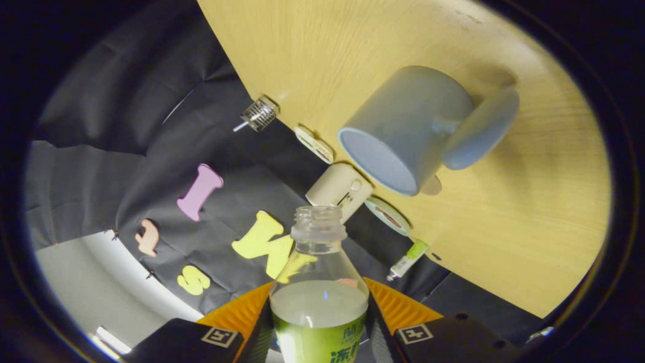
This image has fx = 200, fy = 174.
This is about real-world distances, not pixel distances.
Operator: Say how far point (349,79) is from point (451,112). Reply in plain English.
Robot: The distance of point (349,79) from point (451,112) is about 17.3 centimetres.
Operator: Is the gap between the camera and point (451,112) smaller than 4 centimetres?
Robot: No
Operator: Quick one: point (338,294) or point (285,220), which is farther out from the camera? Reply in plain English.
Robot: Given point (285,220) and point (338,294), the farther one from the lens is point (285,220).
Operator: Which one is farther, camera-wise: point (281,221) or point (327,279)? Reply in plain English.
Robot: Of point (281,221) and point (327,279), the one with the larger depth is point (281,221).
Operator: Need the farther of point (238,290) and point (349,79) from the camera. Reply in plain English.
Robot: Between point (238,290) and point (349,79), the object deeper in the scene is point (238,290).
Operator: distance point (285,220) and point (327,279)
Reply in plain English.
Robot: As the crow flies, point (285,220) to point (327,279) is 74.5 centimetres.
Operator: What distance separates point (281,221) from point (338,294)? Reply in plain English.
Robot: The vector from point (281,221) to point (338,294) has a length of 75.5 centimetres.
